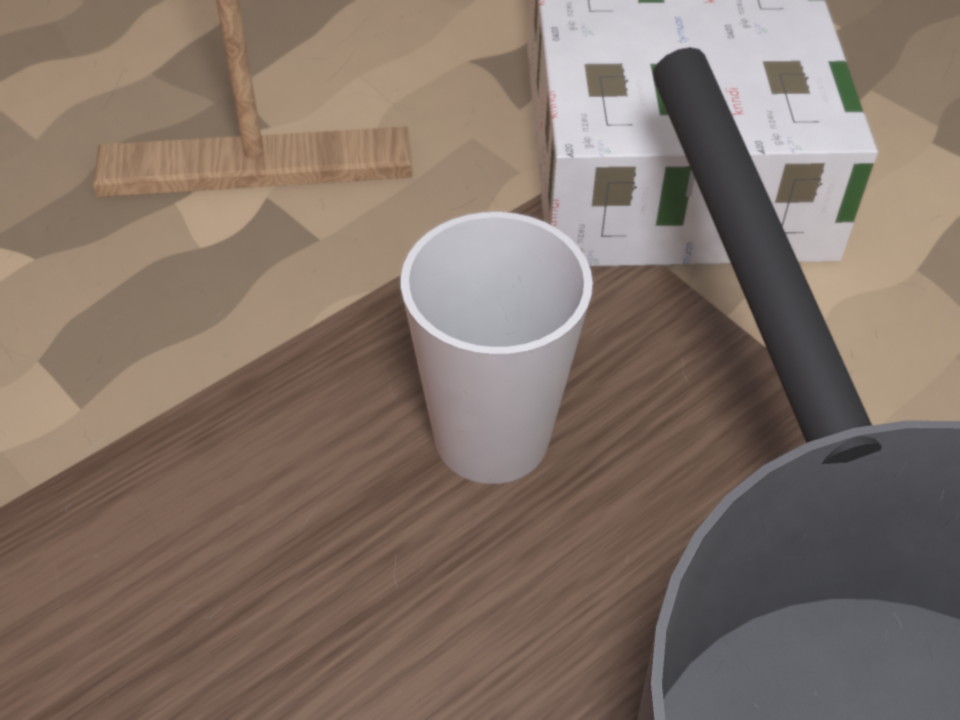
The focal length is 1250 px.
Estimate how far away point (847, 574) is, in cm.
47.5
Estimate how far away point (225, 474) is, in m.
0.528
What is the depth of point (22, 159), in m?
0.650
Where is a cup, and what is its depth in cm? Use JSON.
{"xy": [494, 305], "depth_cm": 51.7}
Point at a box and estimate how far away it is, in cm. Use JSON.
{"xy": [633, 145], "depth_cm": 55.4}
